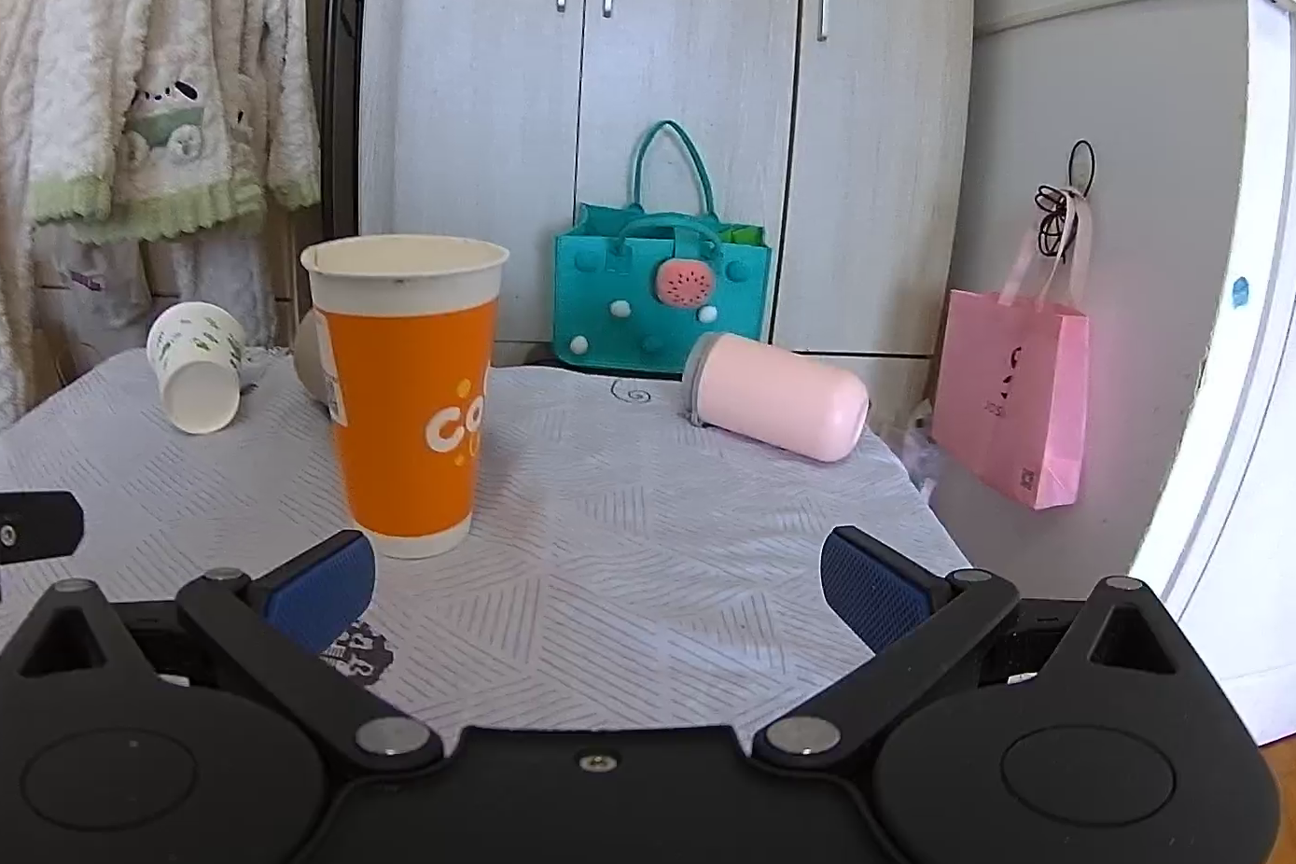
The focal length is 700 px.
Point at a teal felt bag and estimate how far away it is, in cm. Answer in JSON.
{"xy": [662, 302], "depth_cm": 94.8}
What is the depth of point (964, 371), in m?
0.991
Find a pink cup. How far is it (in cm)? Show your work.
Pixel: (774, 396)
Edges: (685, 369), (867, 426)
Size in the image = √((867 - 685)² + (426 - 369)²) = 191 px
Actual size ≈ 12.4 cm
Distance from the camera = focal length · actual size / size in the image = 700 · 12.4 / 191 = 45.4 cm
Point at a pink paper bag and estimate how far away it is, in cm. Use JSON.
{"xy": [1017, 400], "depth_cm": 85.0}
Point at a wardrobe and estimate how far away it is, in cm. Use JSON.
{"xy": [681, 8], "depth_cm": 100.2}
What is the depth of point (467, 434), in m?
0.303
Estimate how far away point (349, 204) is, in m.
1.163
